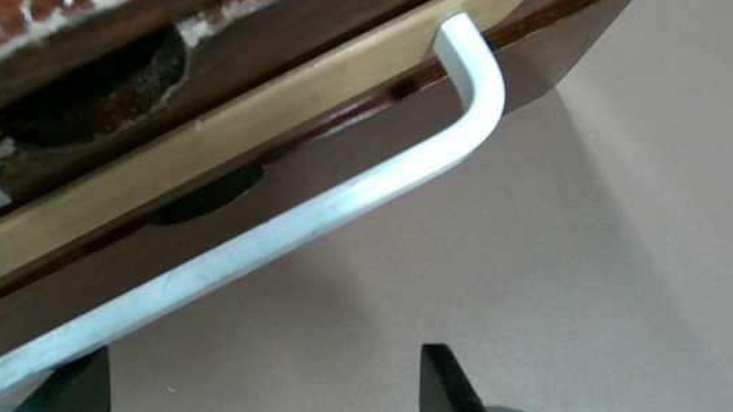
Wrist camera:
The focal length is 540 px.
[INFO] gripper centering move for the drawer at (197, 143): Left 13 millimetres, up 71 millimetres.
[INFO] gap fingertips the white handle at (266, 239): 65 millimetres.
